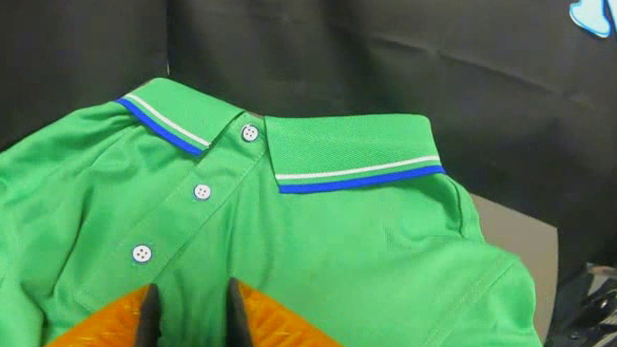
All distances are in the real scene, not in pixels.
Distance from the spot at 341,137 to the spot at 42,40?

57.3 centimetres

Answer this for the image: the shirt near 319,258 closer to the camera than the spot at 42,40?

yes

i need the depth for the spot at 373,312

14.9 centimetres

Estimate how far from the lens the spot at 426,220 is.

18.9 centimetres

